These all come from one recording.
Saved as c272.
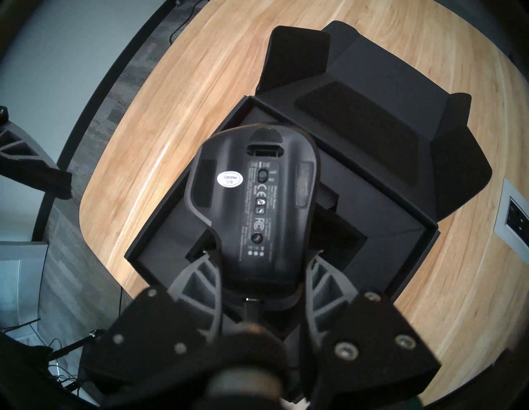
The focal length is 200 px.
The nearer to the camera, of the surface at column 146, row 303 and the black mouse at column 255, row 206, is the surface at column 146, row 303.
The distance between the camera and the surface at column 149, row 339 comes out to 2.0 inches.
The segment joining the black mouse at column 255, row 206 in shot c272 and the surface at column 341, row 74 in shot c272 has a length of 13.5 inches.
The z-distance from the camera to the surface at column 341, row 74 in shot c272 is 12.9 inches.
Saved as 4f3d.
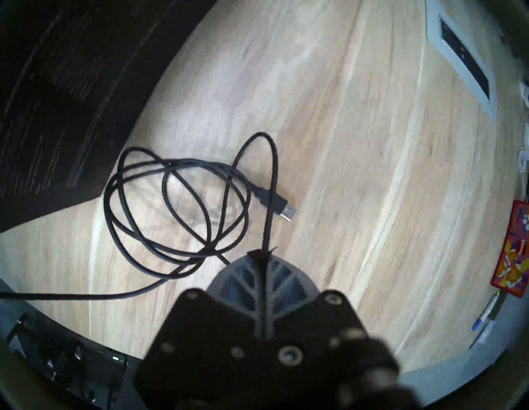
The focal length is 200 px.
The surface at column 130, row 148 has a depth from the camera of 5.7 inches.
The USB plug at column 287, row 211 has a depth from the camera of 7.1 inches.
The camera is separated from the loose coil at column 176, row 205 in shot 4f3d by 6.4 inches.
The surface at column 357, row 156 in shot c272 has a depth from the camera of 7.2 inches.
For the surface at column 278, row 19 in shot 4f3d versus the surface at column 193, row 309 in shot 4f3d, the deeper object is the surface at column 278, row 19 in shot 4f3d.
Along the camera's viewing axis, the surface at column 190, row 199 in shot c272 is 4.5 inches out.
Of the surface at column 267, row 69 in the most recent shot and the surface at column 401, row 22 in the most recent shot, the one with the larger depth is the surface at column 401, row 22 in the most recent shot.
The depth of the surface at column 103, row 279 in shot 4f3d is 6.1 inches.
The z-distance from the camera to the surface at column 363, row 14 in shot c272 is 14.2 inches.
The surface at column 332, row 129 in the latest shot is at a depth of 7.3 inches.
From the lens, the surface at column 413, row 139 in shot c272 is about 10.1 inches away.
